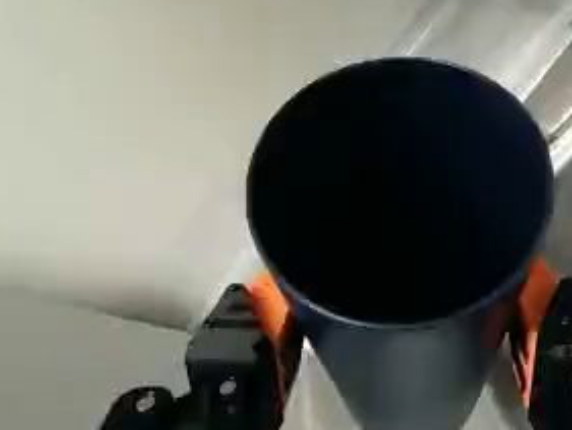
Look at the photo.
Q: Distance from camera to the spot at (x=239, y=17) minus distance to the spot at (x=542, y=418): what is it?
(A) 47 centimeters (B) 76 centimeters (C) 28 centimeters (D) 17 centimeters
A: (C) 28 centimeters
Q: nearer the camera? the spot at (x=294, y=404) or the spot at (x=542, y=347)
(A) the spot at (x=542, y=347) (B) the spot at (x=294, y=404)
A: (A) the spot at (x=542, y=347)
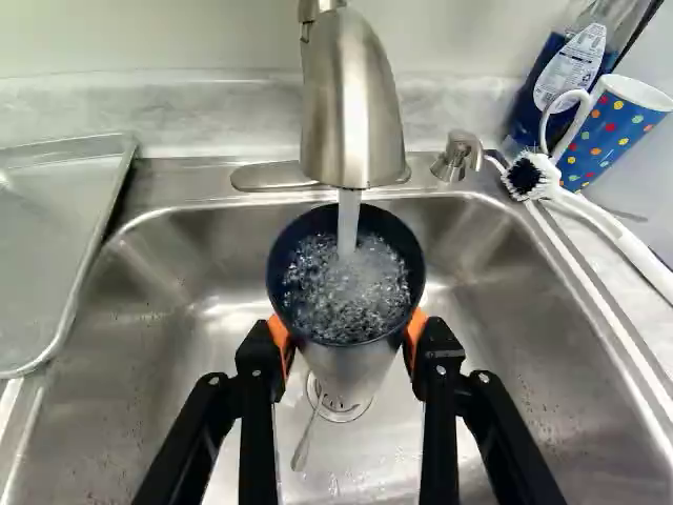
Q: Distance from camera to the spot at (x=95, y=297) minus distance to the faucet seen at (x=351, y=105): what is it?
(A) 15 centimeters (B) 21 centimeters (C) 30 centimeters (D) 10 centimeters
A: (A) 15 centimeters
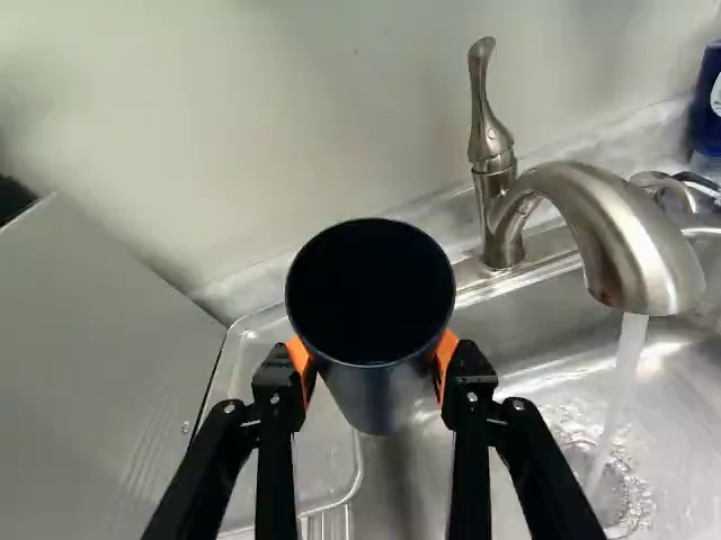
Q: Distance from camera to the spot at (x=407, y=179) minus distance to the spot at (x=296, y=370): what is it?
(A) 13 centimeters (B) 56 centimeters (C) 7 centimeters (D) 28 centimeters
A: (D) 28 centimeters
